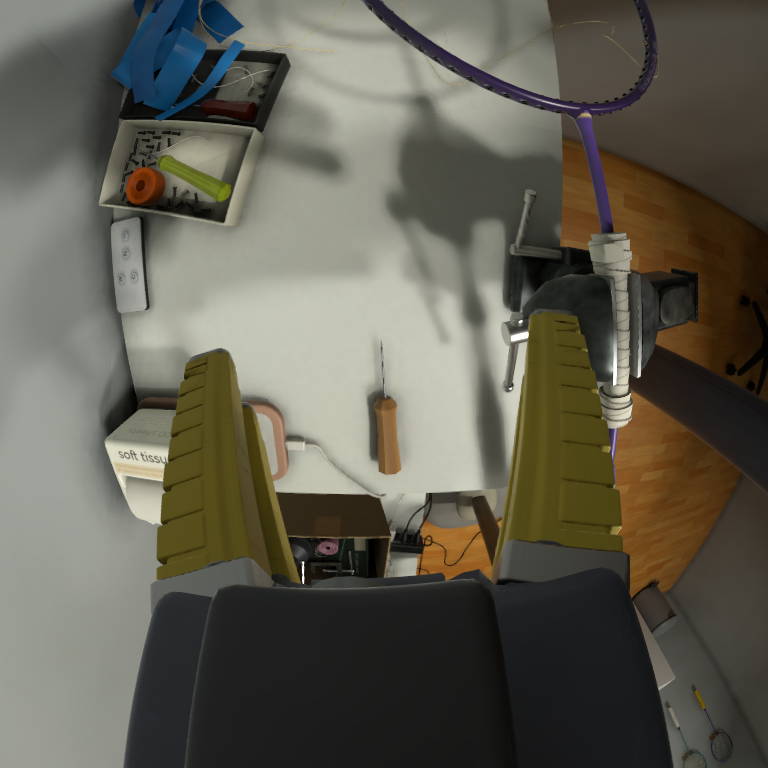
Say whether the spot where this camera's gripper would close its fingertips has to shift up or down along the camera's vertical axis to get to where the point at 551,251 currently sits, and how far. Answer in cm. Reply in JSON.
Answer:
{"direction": "up", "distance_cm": 9.2}

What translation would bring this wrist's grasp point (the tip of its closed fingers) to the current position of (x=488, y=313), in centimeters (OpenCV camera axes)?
(8.9, -5.3, 13.3)

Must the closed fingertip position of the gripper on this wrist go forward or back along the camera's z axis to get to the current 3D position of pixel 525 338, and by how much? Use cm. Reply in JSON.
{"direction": "forward", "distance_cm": 4.1}

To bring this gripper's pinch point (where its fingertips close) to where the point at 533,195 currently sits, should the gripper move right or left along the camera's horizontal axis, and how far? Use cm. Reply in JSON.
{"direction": "right", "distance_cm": 9.4}

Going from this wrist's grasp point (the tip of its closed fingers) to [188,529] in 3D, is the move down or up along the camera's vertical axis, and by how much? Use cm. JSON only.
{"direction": "down", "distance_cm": 3.9}

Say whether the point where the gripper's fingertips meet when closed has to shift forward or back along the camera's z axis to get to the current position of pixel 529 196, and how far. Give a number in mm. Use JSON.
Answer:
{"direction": "forward", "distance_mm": 35}

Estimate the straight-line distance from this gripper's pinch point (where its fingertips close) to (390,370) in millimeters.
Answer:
149

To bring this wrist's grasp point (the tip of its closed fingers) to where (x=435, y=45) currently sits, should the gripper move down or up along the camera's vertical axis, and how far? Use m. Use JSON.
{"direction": "up", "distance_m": 0.149}

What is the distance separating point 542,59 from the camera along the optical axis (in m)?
0.190

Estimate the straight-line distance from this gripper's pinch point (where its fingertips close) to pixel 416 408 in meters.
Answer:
0.168

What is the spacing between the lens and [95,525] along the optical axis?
0.216 meters

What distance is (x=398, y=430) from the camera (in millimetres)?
317

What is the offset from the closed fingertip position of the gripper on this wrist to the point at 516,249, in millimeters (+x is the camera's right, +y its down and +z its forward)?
(95, -89, 76)

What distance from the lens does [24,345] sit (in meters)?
0.149

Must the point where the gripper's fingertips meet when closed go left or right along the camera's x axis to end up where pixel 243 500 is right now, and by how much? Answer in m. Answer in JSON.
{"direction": "left", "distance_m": 0.032}

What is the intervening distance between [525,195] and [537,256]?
0.054m

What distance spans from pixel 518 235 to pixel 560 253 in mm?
41

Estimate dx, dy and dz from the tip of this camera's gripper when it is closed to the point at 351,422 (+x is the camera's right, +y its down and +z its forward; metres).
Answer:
(-0.028, 0.041, 0.165)

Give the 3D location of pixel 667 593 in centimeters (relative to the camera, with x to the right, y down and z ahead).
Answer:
(239.1, 176.7, 185.2)
